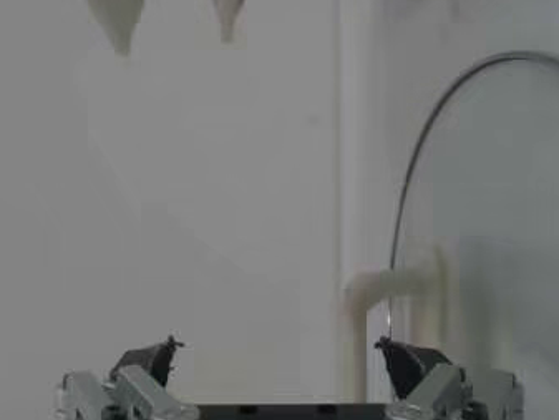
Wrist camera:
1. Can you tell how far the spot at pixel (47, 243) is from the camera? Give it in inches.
21.7 in
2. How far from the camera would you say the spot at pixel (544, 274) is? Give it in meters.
0.227 m
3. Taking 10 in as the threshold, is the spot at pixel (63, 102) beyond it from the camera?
yep
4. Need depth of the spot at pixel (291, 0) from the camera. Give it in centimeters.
58.6 cm
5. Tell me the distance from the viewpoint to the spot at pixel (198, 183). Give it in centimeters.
57.8 cm
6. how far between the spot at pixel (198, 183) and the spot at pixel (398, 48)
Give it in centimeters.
26.1 cm
